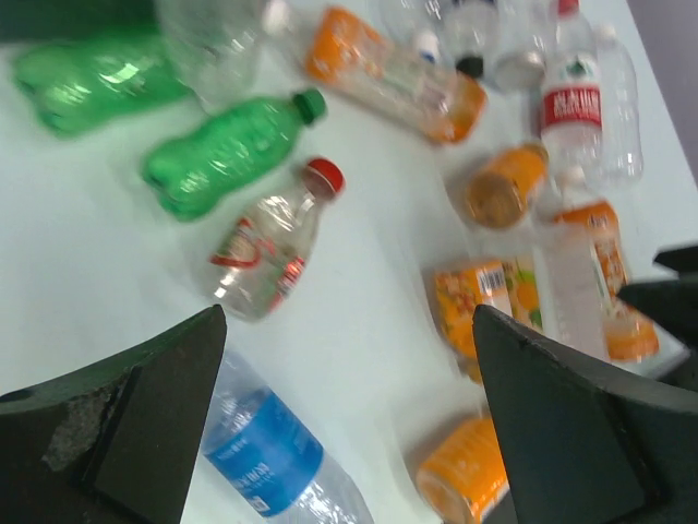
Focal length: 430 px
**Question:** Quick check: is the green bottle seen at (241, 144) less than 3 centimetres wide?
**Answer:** no

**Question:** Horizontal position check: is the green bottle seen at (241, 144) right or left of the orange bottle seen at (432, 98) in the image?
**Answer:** left

